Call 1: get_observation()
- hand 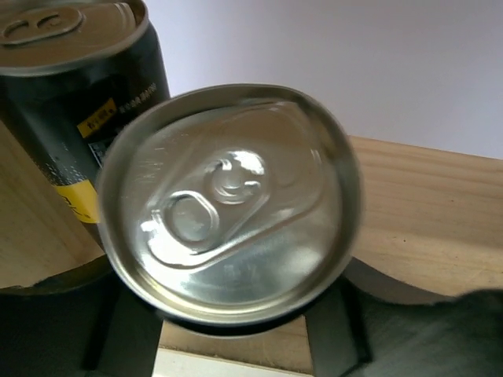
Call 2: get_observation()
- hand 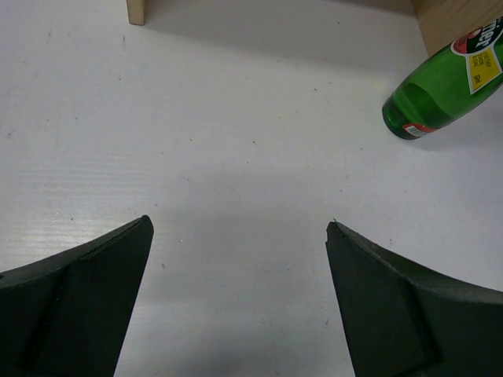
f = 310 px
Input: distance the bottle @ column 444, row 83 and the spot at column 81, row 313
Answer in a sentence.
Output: The direct distance between the bottle @ column 444, row 83 and the spot at column 81, row 313 works out to 33.1 centimetres.
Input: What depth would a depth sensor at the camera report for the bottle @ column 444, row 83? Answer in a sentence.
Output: The camera sees the bottle @ column 444, row 83 at a depth of 28.4 centimetres.
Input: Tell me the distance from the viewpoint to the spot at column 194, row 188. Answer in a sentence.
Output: Relative to the camera, the spot at column 194, row 188 sits at a depth of 27.2 centimetres.
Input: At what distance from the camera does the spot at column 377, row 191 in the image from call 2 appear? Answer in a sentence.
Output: The distance from the camera to the spot at column 377, row 191 in the image from call 2 is 32.6 centimetres.
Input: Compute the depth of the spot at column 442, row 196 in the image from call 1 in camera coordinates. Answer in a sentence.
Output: The distance from the camera to the spot at column 442, row 196 in the image from call 1 is 25.1 centimetres.
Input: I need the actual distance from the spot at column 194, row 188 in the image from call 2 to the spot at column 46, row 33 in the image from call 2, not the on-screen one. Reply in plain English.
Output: Straight-line distance, the spot at column 194, row 188 in the image from call 2 to the spot at column 46, row 33 in the image from call 2: 19.8 centimetres.
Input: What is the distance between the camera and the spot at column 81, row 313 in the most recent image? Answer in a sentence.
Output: As far as I can tell, the spot at column 81, row 313 in the most recent image is 8.9 centimetres from the camera.
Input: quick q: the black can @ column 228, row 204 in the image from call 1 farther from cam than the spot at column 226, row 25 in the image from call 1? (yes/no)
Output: no
